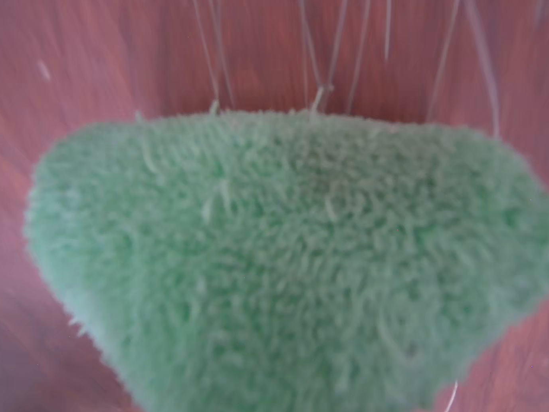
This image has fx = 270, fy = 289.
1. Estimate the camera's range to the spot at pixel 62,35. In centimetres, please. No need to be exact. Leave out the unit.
7
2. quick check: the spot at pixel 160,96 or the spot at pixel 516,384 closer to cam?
spot at pixel 160,96
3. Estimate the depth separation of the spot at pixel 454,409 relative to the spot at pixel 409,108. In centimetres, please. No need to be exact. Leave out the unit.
6
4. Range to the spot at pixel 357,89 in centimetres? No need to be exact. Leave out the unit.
6
